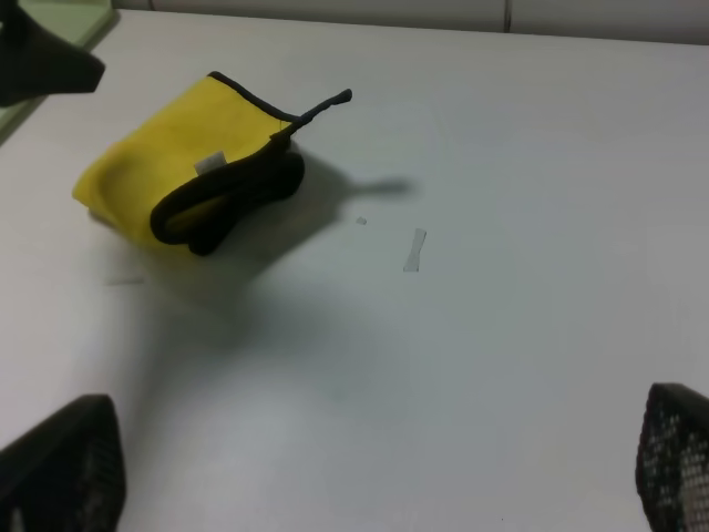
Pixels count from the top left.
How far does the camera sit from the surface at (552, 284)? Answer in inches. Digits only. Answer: 16.4
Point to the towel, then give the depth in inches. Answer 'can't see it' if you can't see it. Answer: (165, 165), 17.9 inches
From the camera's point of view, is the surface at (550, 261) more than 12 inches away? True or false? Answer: true
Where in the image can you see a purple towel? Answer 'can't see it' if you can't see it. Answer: can't see it
